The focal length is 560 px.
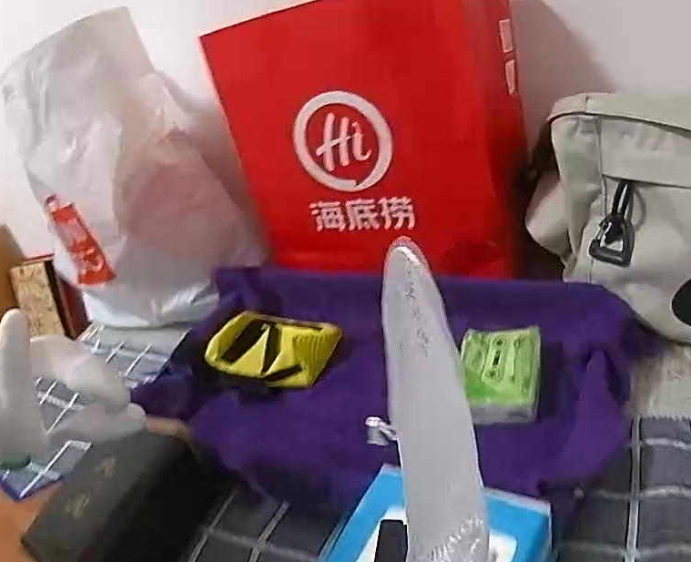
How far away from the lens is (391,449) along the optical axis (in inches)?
13.45

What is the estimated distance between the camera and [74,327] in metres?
0.937

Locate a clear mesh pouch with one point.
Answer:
(434, 431)

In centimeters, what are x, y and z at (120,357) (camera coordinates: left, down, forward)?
(23.5, 7.0, 54.7)

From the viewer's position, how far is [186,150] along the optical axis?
54.4cm

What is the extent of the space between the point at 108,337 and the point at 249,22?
368mm

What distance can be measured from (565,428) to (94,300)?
518mm

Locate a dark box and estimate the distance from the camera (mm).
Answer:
(120,513), 282 mm

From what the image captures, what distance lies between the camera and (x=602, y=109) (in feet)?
1.139

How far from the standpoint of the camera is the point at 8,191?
878 millimetres

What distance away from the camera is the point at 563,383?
0.342m

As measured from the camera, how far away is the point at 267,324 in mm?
485

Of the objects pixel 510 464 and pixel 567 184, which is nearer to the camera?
pixel 510 464

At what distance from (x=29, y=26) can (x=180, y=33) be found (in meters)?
0.303

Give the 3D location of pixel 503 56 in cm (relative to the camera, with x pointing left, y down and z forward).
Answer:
(-11.8, -18.3, 41.1)

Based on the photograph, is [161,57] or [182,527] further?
[161,57]

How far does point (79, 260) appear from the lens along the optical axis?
52.7cm

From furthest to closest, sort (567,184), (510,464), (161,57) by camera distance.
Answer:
(161,57)
(567,184)
(510,464)

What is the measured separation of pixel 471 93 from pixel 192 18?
0.360m
